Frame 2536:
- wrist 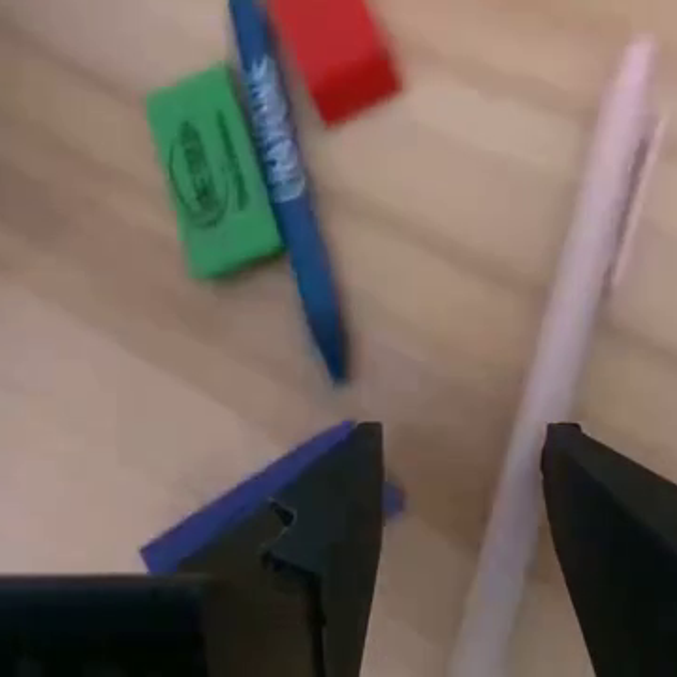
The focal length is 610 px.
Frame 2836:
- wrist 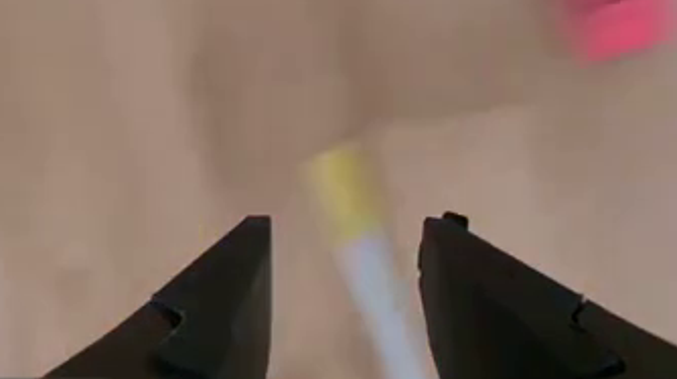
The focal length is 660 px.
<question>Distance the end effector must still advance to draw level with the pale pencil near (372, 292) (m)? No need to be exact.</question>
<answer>Roughly 0.07 m</answer>
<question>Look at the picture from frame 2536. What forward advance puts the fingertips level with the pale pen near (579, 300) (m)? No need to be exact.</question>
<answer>Roughly 0.02 m</answer>
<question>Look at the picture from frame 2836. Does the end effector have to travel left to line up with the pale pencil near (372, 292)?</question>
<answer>No</answer>
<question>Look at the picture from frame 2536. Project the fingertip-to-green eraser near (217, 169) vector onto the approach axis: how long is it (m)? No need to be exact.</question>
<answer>Roughly 0.04 m</answer>
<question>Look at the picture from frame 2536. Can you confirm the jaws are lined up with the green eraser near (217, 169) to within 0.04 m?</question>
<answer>No</answer>
